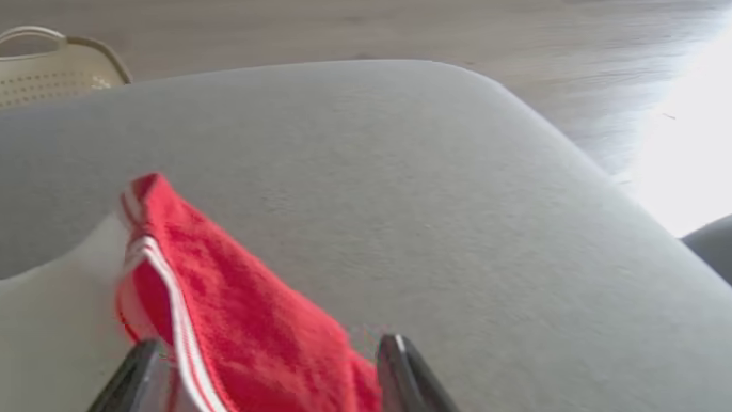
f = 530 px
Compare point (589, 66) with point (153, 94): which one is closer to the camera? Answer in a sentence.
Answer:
For point (589, 66) versus point (153, 94), closer to the camera is point (153, 94).
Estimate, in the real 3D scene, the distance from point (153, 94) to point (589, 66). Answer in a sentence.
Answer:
Between point (153, 94) and point (589, 66), the distance is 1.33 m.
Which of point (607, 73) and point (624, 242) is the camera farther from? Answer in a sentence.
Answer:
Measured from the camera, the farther of point (607, 73) and point (624, 242) is point (607, 73).
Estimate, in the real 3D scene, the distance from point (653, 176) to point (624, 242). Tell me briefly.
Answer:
Straight-line distance, point (653, 176) to point (624, 242): 0.94 m.
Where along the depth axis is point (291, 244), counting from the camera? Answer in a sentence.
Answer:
Along the camera's viewing axis, point (291, 244) is 0.29 m out.
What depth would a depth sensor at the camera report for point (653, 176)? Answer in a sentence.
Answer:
In camera coordinates, point (653, 176) has a depth of 1.21 m.
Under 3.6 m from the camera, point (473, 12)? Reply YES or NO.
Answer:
YES
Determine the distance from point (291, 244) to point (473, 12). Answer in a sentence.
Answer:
The vector from point (291, 244) to point (473, 12) has a length of 1.43 m.
